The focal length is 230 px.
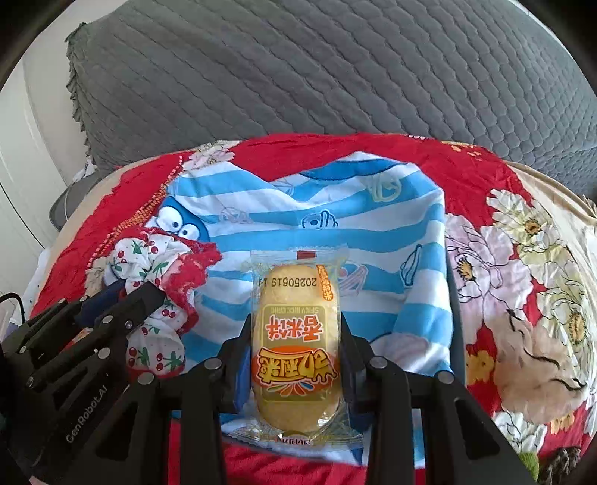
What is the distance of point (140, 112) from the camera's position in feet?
1.28

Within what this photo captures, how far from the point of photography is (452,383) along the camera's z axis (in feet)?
0.20

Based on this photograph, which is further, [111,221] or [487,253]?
[111,221]

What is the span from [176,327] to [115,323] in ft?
0.16

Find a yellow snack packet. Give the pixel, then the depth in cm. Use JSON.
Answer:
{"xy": [296, 343], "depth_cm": 9.0}

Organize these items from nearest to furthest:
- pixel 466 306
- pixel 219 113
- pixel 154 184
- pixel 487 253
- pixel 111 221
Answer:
pixel 466 306 < pixel 487 253 < pixel 111 221 < pixel 154 184 < pixel 219 113

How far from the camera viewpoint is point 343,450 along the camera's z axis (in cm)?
8.4

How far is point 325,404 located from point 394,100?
20.37 inches

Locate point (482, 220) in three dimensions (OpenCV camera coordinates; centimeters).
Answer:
(22.0, -4.8, 20.4)

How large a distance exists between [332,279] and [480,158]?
393mm

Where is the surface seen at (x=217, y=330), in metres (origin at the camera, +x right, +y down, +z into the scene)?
(-0.059, 0.052, 0.158)

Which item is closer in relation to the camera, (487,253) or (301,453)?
(301,453)

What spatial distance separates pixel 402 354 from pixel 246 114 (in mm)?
508

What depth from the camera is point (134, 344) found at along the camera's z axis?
0.354 ft

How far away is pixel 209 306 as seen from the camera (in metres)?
0.16

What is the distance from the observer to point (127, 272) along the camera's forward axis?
124 mm

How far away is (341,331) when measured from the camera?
0.10 meters

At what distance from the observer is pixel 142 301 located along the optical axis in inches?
4.47
